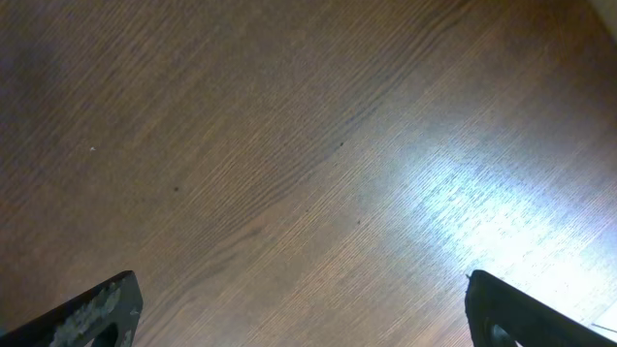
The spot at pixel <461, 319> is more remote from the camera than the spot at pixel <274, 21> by 0.083 meters.
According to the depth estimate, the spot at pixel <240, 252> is 0.304 meters from the camera.
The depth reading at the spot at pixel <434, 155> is 0.307 meters.
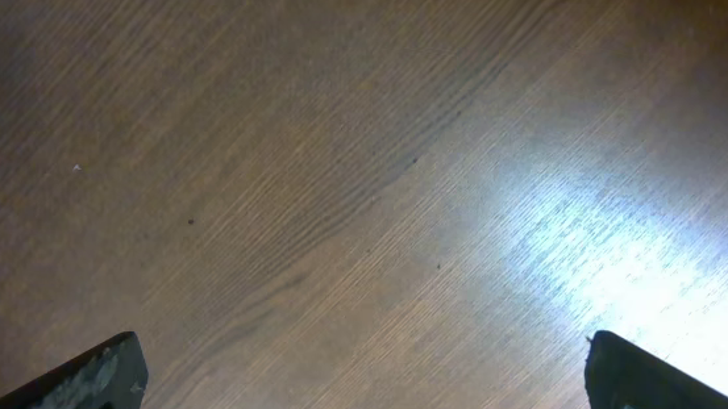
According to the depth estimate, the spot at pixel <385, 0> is 0.270 meters from the camera.
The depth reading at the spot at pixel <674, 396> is 0.068 meters.
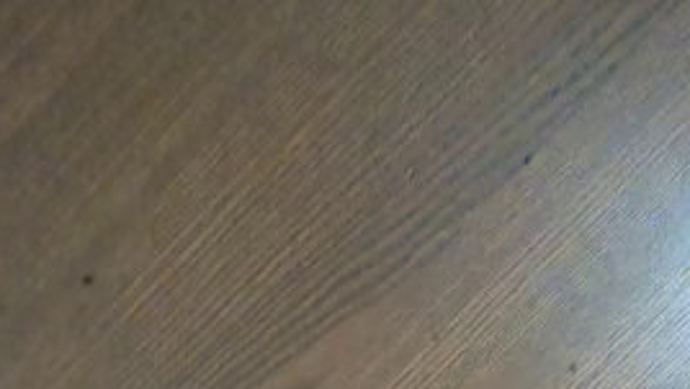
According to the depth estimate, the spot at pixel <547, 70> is 0.286 meters from the camera.
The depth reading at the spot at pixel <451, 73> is 0.286 meters.
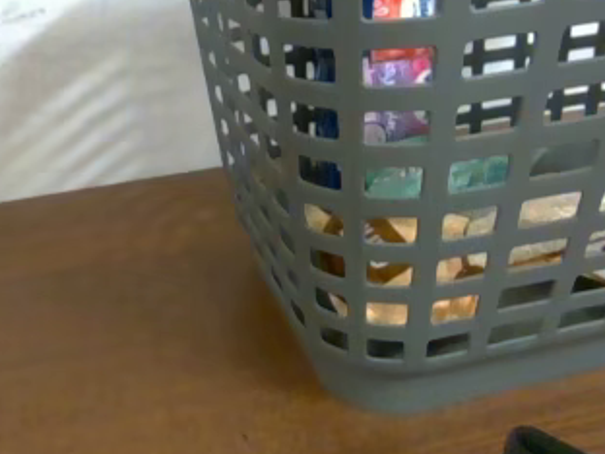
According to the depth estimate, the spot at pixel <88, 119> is 0.572 meters from the camera.
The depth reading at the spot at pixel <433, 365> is 0.316 meters.
